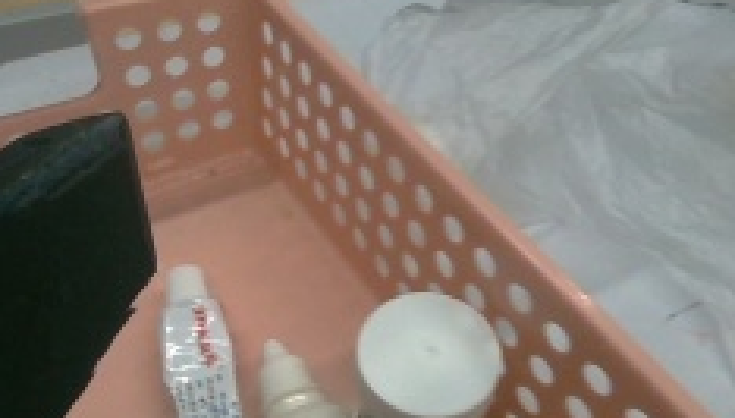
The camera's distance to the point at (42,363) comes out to three inches.
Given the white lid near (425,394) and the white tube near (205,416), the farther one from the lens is the white tube.
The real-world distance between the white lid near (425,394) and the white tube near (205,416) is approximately three inches.
